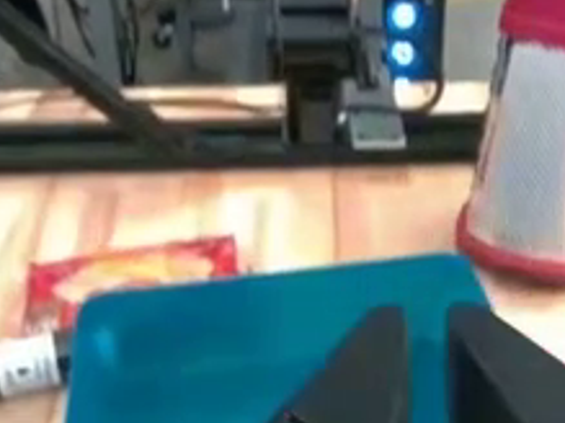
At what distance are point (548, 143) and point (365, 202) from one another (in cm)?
20.7

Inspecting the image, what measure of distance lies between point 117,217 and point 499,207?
1.065 ft

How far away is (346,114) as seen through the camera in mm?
820

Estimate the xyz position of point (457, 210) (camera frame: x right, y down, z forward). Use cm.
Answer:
(15.3, -0.1, 72.2)

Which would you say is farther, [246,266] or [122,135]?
[122,135]

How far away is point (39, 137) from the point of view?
83.1cm

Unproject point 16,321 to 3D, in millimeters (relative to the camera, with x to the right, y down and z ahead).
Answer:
(-189, 79, 625)

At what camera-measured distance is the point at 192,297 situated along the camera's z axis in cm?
55.5

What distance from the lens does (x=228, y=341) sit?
56.9 cm

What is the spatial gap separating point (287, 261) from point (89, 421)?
0.722ft

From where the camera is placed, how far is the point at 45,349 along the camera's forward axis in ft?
1.83

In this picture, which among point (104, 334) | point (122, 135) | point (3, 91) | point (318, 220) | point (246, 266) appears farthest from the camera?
point (3, 91)

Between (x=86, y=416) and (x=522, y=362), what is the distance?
0.45m

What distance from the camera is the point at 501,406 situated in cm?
7.7

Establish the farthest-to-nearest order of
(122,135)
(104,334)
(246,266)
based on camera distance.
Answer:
1. (122,135)
2. (246,266)
3. (104,334)

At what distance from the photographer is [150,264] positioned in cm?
66.7

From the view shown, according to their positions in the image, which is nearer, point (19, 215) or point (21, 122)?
point (19, 215)

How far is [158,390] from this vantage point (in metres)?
0.56

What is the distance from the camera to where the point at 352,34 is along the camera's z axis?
0.72 meters

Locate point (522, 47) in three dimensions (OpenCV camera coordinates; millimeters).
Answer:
(160, -109, 547)

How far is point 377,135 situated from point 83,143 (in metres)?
0.28

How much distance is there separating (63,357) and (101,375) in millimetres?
33
